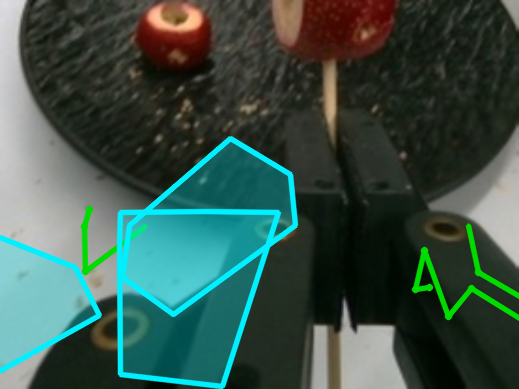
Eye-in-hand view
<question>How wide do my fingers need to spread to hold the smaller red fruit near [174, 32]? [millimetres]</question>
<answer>28 mm</answer>
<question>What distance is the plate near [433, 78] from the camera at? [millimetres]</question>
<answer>206 mm</answer>
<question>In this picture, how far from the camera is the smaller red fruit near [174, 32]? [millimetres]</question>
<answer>187 mm</answer>
